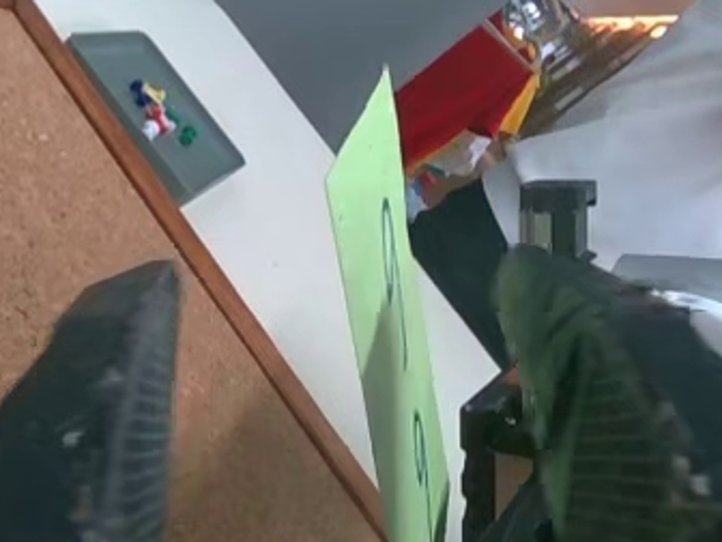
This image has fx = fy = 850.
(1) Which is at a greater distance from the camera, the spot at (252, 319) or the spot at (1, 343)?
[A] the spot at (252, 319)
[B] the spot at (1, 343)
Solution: [A]
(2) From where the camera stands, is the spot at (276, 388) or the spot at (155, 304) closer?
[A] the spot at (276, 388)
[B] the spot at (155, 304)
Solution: [B]
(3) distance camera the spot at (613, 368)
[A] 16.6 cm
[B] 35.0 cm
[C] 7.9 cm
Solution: [C]
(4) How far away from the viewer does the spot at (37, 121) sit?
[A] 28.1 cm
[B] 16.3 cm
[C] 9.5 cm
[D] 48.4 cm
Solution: [A]
